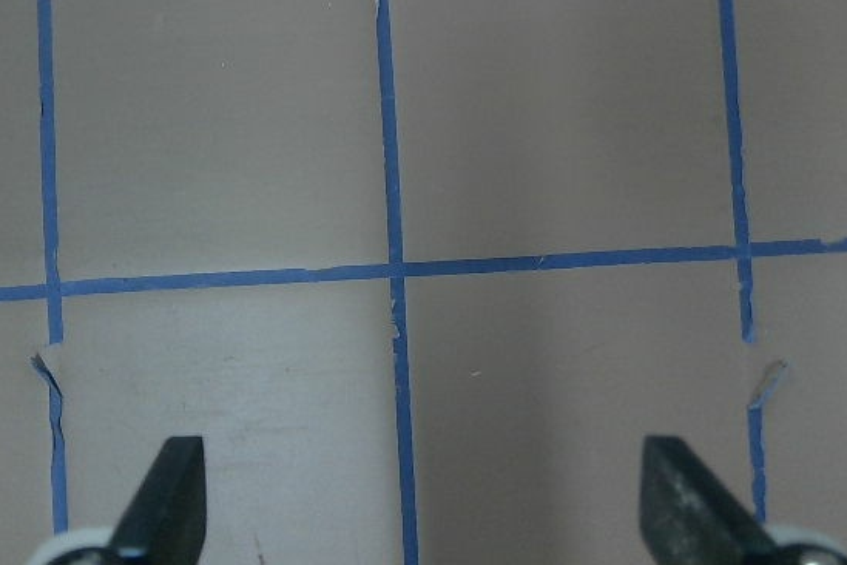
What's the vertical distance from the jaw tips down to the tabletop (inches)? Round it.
The tool tip's height over the tabletop is 13 in.
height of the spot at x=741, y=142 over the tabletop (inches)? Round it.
The spot at x=741, y=142 is 0 in above the tabletop.
